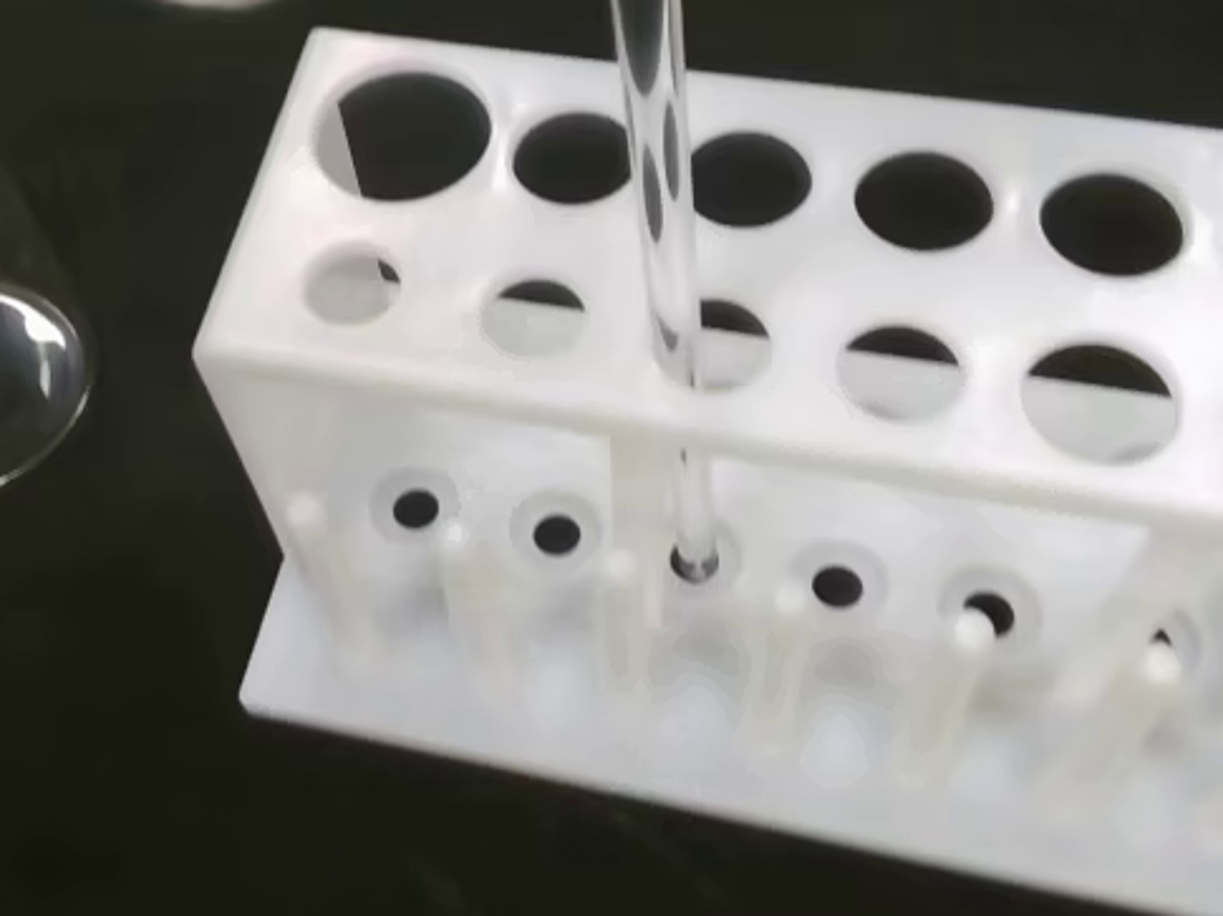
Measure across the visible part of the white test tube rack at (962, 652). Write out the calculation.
Physical size ~ 13.3 cm
Edges: (706, 810), (788, 83)
Size in the image = sqrt((788 - 706)**2 + (810 - 83)**2) = 732 px
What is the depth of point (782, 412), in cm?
23.2
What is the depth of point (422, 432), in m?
0.332
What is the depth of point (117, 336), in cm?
35.8
